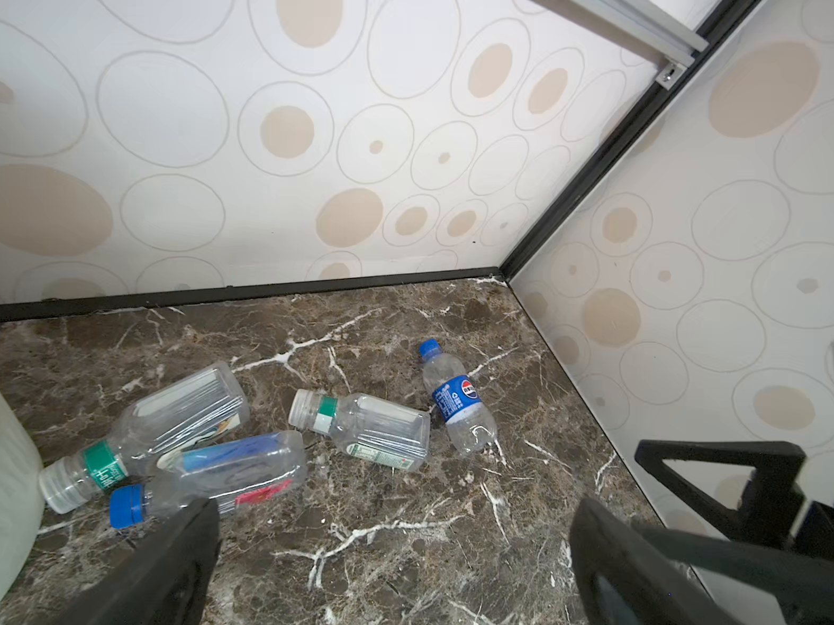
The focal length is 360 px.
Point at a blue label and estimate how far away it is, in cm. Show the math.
Pixel: (456, 395)
Opposite edges: (438, 406), (473, 386)
Span in the image = sqrt((473 - 438)^2 + (406 - 386)^2) = 40 px
Physical span: about 5.4 cm
Depth = focal length * physical span / span in the image = 360 * 5.4 / 40 = 48.6 cm
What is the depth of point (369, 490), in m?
0.417
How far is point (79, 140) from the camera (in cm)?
31.7
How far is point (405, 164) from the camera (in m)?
0.490
